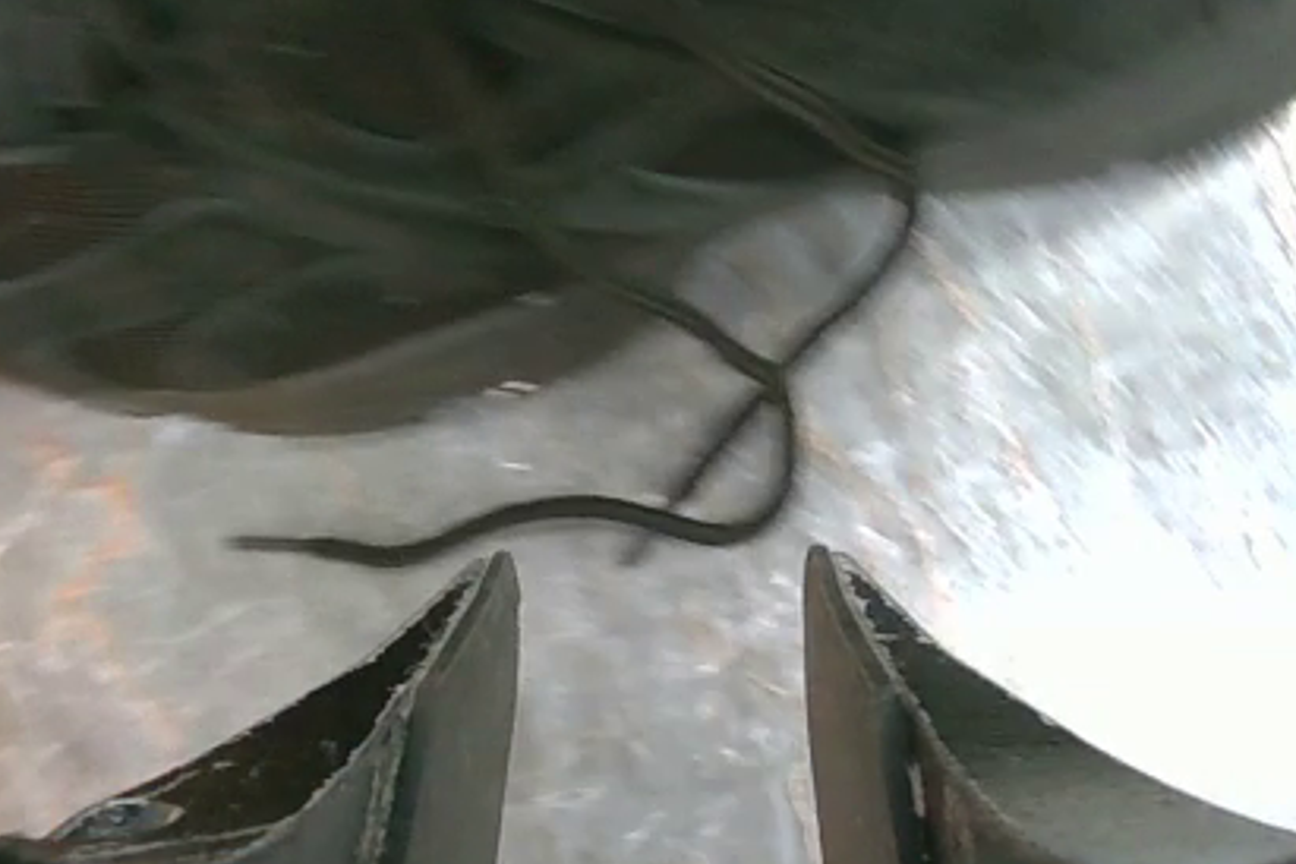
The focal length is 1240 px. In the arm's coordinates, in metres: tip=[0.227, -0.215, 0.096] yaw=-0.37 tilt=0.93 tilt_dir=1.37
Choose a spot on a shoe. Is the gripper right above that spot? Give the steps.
Shoe: pixel (386, 29)
Where the gripper would land: (771, 545)
Gap right in the picture ≈ -0.033 m
Gap up in the picture ≈ 0.069 m
Picture right, in the arm's axes = (cos(yaw), sin(yaw)) = (cos(-0.37), sin(-0.37)) = (0.932, -0.362)
Picture up, in the arm's axes = (-sin(yaw), cos(yaw)) = (0.362, 0.932)
Move = gap right * picture right + gap up * picture up = -0.033 * (0.932, -0.362) + 0.069 * (0.362, 0.932) = (-0.006, 0.076) m
New position = tip + move = (0.227, -0.215) + (-0.006, 0.076) = (0.221, -0.139) m
Length of the move = sqrt((-0.006)^2 + 0.076^2) = 0.076 m
Lined up (within 0.02 m)? 0.076 >= 0.02, so no
